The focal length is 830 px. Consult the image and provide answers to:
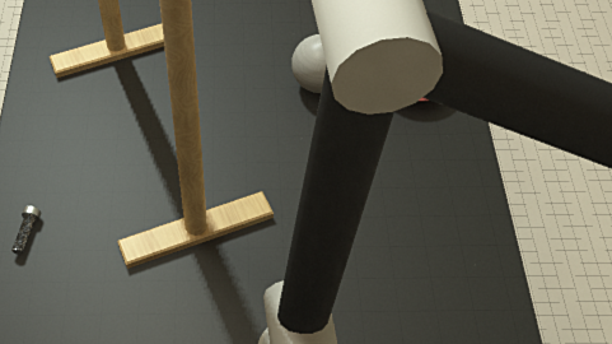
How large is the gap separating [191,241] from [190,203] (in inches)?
2.40

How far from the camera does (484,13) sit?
2083 mm

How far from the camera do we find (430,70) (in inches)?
16.23

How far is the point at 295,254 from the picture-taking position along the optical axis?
1.914 feet

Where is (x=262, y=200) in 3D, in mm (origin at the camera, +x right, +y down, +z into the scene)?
(-45, 30, 863)

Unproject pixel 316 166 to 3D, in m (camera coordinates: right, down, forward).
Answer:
(0.006, -0.003, 0.499)

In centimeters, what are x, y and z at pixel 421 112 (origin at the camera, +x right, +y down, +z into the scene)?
(13.1, -6.8, 96.1)

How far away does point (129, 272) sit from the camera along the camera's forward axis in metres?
0.818

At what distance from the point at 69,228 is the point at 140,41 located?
26.5 centimetres

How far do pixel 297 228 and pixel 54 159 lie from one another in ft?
1.402

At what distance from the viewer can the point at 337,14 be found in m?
0.410

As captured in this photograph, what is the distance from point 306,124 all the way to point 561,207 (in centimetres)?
97.7

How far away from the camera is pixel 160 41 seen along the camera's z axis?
99.1 cm

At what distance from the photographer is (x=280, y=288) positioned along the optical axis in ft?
2.267

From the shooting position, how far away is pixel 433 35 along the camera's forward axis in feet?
1.346

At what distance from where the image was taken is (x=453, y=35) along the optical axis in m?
0.420

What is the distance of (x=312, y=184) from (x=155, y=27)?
21.87 inches
